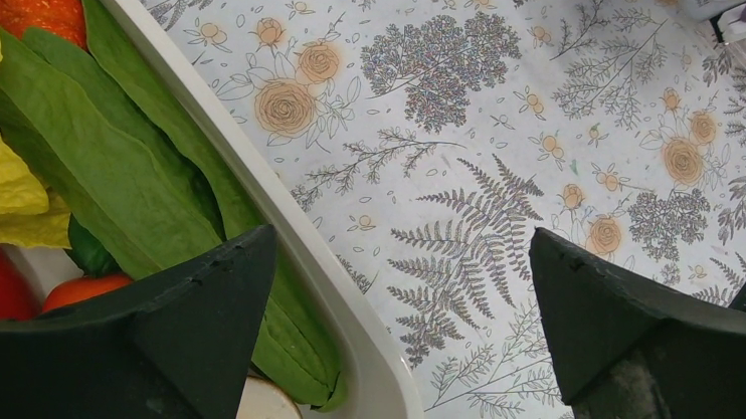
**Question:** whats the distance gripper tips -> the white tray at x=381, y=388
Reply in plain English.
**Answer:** I estimate 11.1 cm.

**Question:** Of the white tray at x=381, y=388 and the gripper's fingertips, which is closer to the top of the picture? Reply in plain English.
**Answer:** The gripper's fingertips are closer to the top edge than the white tray at x=381, y=388.

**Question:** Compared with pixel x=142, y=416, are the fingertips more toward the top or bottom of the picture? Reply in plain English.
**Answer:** The fingertips are nearer the top of the picture than pixel x=142, y=416.

